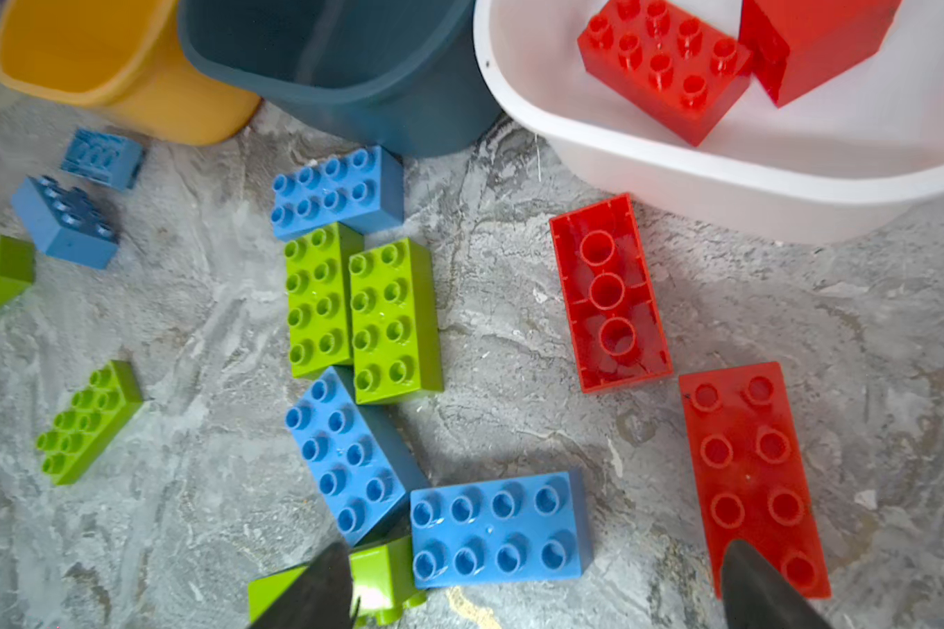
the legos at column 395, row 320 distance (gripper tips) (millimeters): 121
